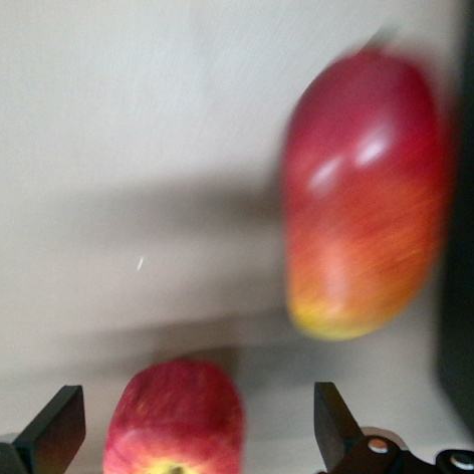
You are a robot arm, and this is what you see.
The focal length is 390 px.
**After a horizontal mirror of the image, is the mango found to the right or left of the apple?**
left

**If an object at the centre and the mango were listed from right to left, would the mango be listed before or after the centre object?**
before

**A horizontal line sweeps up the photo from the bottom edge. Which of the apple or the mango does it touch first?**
the apple

